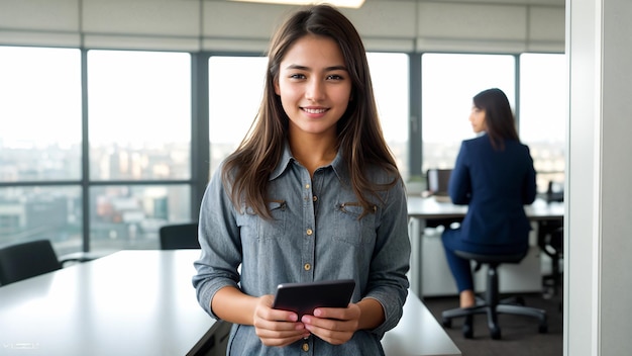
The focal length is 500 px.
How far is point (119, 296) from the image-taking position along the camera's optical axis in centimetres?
183

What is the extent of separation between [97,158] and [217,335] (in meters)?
4.39

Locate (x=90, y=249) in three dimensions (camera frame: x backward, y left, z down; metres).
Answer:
(-5.64, 2.53, 0.80)

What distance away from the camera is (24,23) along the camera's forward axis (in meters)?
5.29

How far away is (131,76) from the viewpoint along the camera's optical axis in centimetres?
557

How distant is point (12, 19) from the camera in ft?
17.3

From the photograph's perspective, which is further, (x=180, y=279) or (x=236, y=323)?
(x=180, y=279)

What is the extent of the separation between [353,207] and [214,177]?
335 millimetres

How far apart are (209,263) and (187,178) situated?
4772mm

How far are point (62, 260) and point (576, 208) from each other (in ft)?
9.01

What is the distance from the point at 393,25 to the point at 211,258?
16.7 ft

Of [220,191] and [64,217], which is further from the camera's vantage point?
[64,217]

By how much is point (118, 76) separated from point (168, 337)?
4.74 m

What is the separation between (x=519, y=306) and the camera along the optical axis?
354 cm

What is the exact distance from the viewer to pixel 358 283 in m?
1.14

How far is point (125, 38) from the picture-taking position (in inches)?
213

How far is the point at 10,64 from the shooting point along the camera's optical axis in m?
5.35

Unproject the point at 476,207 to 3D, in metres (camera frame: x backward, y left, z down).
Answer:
(-3.18, -1.01, 0.19)

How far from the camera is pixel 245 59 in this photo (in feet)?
18.8

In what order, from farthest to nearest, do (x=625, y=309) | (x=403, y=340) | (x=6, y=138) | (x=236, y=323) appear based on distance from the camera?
(x=6, y=138) → (x=625, y=309) → (x=403, y=340) → (x=236, y=323)

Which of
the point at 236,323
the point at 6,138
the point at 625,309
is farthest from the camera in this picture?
the point at 6,138

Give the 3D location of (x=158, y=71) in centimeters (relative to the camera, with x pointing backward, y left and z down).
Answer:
(-562, 177, -119)

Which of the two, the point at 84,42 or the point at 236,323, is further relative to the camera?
the point at 84,42
